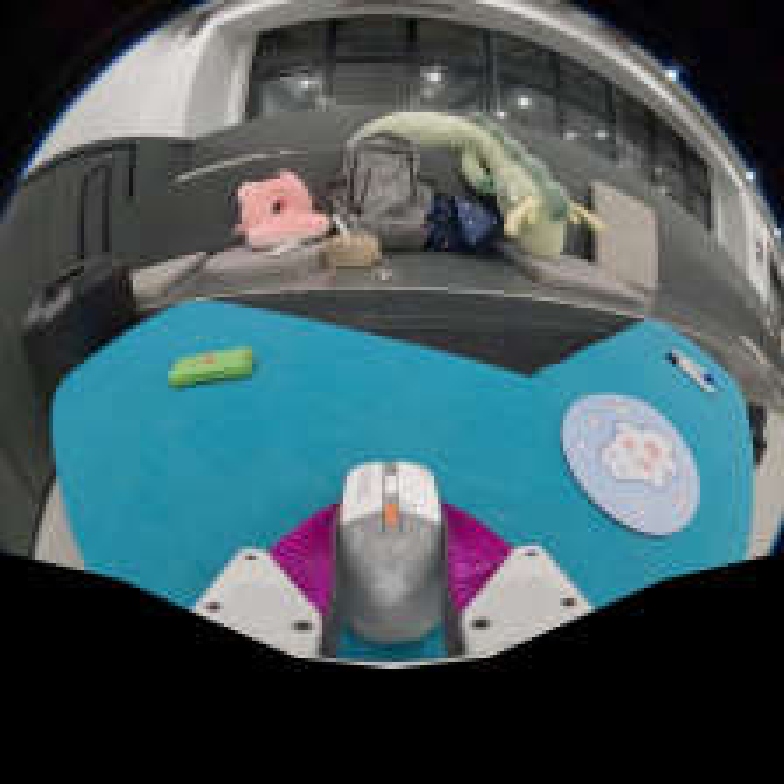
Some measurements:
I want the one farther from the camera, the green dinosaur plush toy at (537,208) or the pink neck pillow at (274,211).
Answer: the pink neck pillow
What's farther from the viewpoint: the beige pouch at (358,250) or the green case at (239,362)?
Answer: the beige pouch
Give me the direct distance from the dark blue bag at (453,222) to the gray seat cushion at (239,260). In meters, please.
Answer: 0.689 meters
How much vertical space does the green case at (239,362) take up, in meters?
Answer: 0.021 meters
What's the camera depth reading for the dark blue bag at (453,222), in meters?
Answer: 0.907 meters
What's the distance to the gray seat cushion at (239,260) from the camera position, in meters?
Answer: 0.733 meters
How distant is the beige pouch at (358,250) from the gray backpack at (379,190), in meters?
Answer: 0.290 meters
